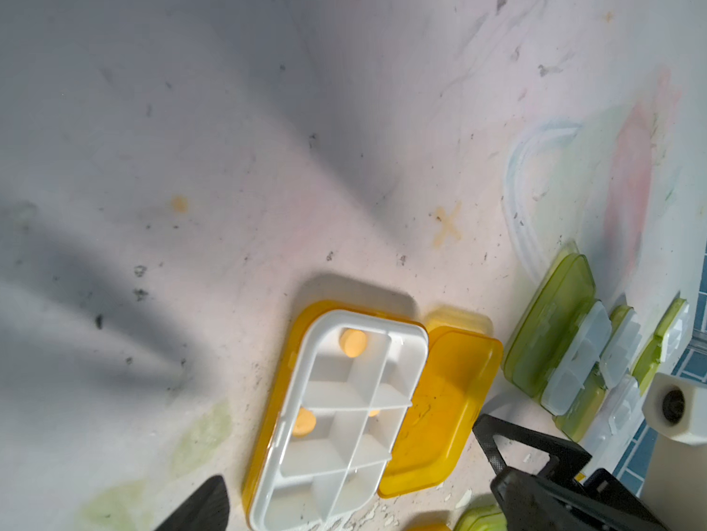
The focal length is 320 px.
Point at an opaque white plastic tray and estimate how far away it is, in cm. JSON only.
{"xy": [321, 475], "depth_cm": 15.1}
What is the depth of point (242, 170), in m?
0.095
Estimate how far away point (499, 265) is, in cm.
18.9
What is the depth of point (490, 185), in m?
0.161
